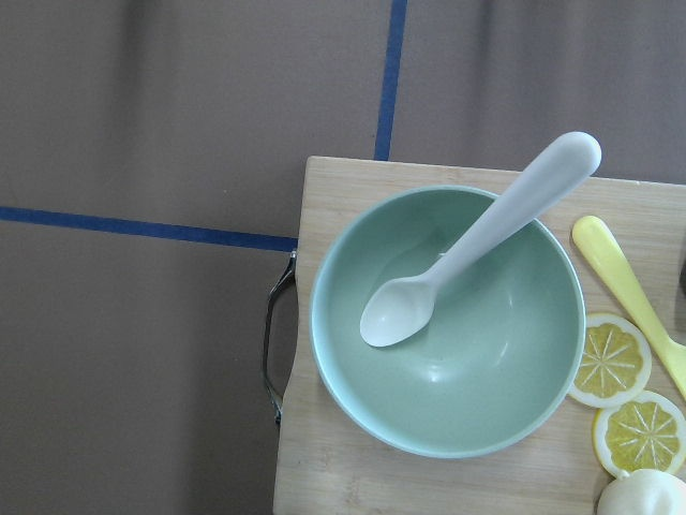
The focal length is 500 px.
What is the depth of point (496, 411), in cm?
26.0
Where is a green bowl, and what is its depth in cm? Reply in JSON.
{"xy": [470, 385], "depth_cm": 28.2}
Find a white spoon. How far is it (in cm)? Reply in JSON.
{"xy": [399, 310], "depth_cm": 28.5}
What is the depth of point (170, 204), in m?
0.347
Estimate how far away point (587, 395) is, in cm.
31.0
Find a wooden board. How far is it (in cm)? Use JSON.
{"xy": [334, 469], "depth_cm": 32.1}
